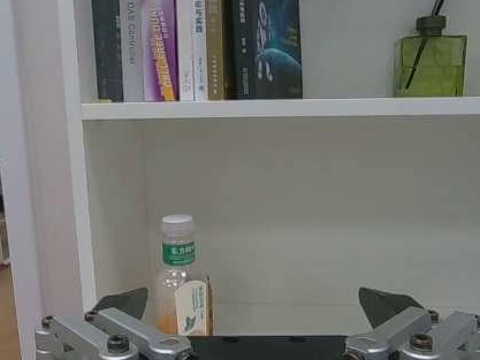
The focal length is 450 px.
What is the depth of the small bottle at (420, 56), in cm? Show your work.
Physical size ≈ 9.5 cm
Opposite edges: (396, 56), (465, 56)
Apparent size = 465 − 396 = 69 px
Depth = focal length × physical size / apparent size = 450 × 9.5 / 69 = 62.0 cm
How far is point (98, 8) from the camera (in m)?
0.54
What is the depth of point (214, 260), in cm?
78.2
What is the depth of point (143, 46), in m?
0.56
